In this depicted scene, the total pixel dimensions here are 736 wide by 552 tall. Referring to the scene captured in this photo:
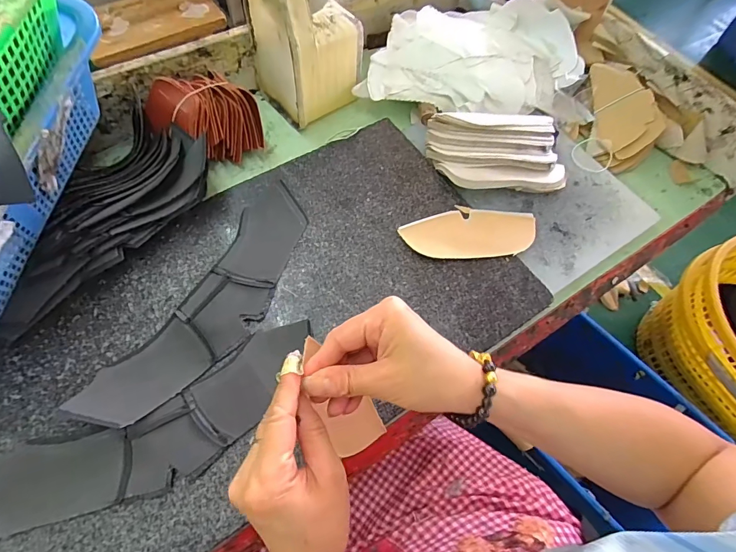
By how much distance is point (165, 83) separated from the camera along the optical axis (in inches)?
20.06

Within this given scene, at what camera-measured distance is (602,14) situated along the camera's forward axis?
1.992ft

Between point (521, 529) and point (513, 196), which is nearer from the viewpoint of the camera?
point (521, 529)

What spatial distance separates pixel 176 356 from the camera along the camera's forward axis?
0.398m

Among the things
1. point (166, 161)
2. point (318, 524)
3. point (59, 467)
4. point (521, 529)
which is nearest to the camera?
point (318, 524)

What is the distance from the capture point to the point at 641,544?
23.9 centimetres

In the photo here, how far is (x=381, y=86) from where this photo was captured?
57.8 centimetres

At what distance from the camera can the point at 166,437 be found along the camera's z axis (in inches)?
14.24

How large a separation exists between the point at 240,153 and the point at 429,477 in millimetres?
477

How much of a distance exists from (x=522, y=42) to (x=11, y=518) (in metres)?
0.839

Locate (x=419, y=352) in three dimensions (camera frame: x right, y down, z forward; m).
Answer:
(0.033, 0.048, 0.252)

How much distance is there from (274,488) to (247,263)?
271mm

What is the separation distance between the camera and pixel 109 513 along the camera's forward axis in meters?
0.339

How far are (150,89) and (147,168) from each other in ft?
0.420

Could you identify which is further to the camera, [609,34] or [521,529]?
[609,34]

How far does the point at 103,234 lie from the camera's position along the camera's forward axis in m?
0.420

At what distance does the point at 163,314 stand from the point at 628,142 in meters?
0.639

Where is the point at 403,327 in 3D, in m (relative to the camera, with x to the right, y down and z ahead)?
(0.023, 0.033, 0.258)

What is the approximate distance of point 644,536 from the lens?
23.9cm

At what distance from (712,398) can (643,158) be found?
2.571 ft

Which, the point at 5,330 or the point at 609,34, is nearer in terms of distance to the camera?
the point at 5,330

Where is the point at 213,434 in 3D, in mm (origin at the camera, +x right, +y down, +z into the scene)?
(-141, 145, 366)

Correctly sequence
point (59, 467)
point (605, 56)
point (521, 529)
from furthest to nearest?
point (605, 56) > point (521, 529) > point (59, 467)
